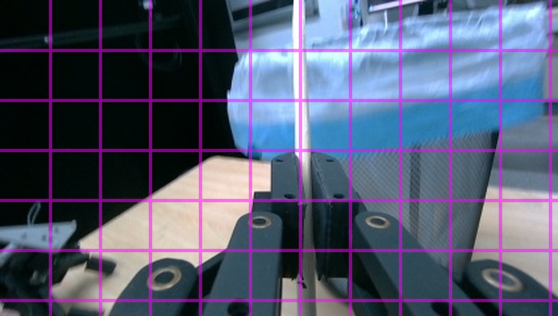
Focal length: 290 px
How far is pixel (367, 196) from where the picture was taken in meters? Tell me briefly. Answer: The distance between the lens and pixel (367, 196) is 0.236 meters.
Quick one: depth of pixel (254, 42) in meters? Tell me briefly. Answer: The range from the camera to pixel (254, 42) is 1.791 meters.
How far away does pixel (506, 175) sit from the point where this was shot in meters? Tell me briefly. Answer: The camera sees pixel (506, 175) at a depth of 1.422 meters.
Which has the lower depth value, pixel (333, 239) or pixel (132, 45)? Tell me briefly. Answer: Depth-wise, of pixel (333, 239) and pixel (132, 45), the nearer is pixel (333, 239).
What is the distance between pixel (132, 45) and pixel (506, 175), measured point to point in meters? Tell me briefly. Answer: The estimated distance from pixel (506, 175) to pixel (132, 45) is 2.013 meters.
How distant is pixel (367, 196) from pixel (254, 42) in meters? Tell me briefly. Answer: Between pixel (254, 42) and pixel (367, 196), the distance is 1.742 meters.
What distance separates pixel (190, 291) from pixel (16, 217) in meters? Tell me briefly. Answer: Measured point to point, pixel (190, 291) and pixel (16, 217) are 1.590 meters apart.
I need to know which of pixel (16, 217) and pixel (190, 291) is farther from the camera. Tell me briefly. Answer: Of pixel (16, 217) and pixel (190, 291), the camera is farther from pixel (16, 217).
